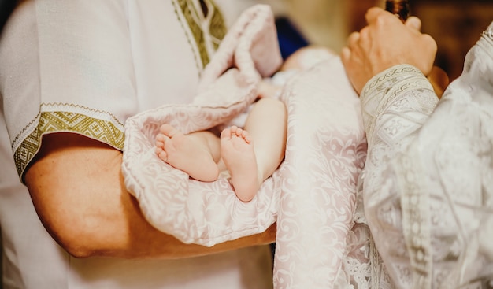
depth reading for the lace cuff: 79 centimeters
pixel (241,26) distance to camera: 104 centimeters
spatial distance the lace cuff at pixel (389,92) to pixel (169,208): 32 centimeters
